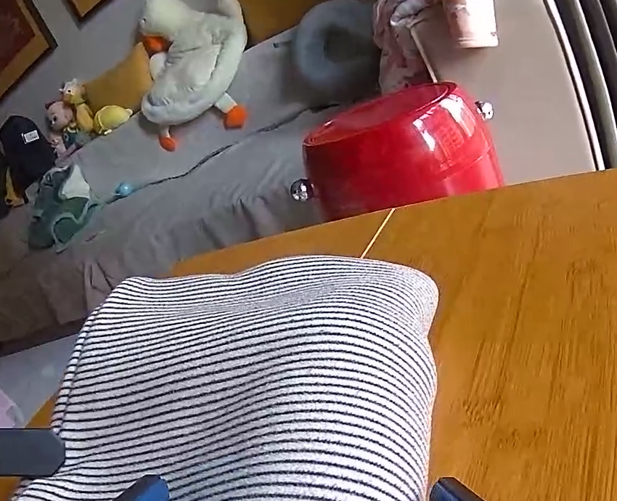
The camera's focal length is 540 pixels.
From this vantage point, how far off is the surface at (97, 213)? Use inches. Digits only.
75.1
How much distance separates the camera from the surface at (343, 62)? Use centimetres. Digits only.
146.2
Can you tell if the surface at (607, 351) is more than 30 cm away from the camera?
nope
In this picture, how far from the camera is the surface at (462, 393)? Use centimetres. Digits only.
22.4
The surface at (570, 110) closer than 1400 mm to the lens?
yep
